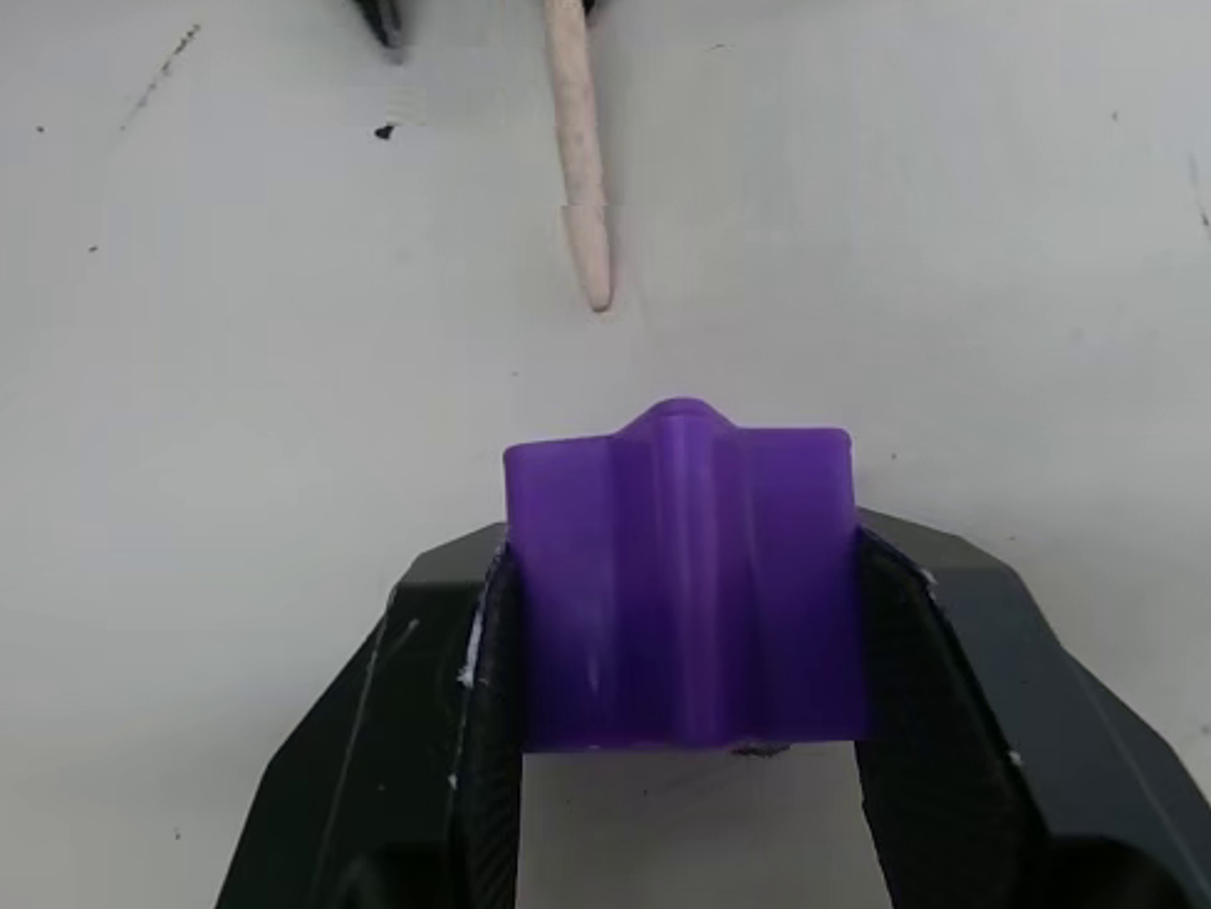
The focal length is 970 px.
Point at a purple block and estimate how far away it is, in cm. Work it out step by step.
Pixel: (679, 543)
Edge pixels: (675, 402), (693, 746)
Size in pixels = √((693 - 675)² + (746 - 402)²) = 344 px
Physical size ≈ 2.9 cm
Distance from the camera = focal length · physical size / size in pixels = 970 · 2.9 / 344 = 8.2 cm
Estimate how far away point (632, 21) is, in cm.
12.5
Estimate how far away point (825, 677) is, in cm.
8.3
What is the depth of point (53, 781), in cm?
10.6
